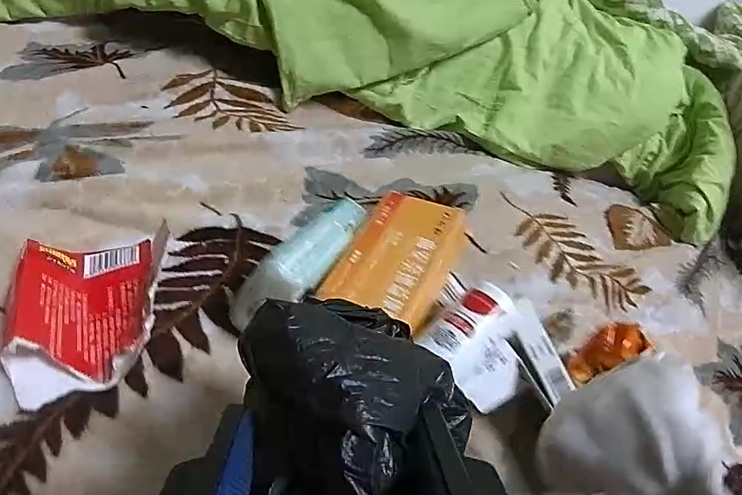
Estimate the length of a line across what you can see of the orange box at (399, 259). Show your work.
True span ≈ 5.0 cm
Endpoints: (355, 236), (444, 283)
Apparent span = sqrt((444 - 355)^2 + (283 - 236)^2) = 101 px
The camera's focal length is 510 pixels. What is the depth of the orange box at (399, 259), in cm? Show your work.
Distance from the camera = focal length * true span / apparent span = 510 * 5.0 / 101 = 25.2 cm
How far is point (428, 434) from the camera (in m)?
0.097
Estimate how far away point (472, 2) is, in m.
0.498
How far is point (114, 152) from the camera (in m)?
0.324
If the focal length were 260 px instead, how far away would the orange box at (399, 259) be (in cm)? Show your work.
Distance from the camera = focal length * true span / apparent span = 260 * 5.0 / 101 = 12.9 cm
